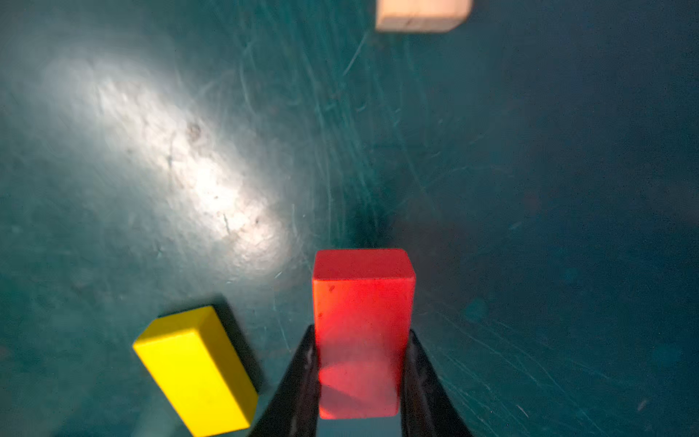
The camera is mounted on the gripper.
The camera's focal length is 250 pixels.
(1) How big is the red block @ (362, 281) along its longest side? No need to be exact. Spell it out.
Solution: Six centimetres.
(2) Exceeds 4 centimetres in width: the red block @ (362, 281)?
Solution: No.
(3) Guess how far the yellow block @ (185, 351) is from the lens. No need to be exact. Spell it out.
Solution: Ten centimetres.
